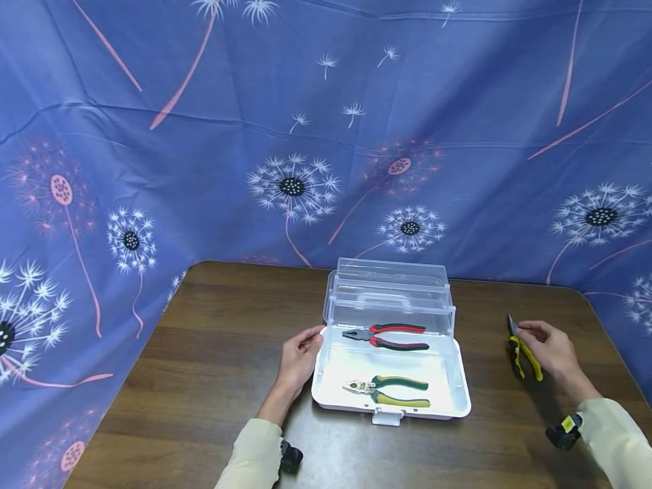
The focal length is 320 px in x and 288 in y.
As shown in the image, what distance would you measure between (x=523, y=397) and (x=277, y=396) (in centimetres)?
48.1

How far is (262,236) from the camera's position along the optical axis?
75.1 centimetres

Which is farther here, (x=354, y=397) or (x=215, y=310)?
(x=215, y=310)

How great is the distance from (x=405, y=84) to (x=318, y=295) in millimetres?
530

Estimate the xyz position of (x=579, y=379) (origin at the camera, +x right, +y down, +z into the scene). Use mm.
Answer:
(391, 230, 471)

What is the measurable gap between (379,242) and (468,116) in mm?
349

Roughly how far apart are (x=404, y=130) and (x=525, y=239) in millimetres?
441

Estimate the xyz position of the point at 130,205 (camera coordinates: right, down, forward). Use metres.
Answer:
(-0.362, -0.081, 0.600)

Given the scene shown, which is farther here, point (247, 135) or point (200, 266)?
point (200, 266)

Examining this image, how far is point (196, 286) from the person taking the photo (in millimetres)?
796

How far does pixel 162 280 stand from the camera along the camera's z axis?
0.701 meters

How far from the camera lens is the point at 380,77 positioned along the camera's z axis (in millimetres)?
444

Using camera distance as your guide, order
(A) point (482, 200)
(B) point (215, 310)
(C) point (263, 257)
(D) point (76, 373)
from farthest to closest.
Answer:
(C) point (263, 257) → (B) point (215, 310) → (A) point (482, 200) → (D) point (76, 373)

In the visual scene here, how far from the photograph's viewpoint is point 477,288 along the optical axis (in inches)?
32.83

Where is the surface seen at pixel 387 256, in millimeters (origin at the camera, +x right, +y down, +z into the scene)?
(150, 33, 765)

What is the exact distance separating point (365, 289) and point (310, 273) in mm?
167

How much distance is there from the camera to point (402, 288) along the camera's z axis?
752mm

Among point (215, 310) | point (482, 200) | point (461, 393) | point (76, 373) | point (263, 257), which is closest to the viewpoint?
point (76, 373)

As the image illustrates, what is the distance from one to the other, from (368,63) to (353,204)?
0.274 metres

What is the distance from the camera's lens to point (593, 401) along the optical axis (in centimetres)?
42.5

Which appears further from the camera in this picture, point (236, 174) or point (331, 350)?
point (331, 350)

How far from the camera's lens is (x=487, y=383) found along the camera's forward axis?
0.620 meters

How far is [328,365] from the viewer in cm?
63.9
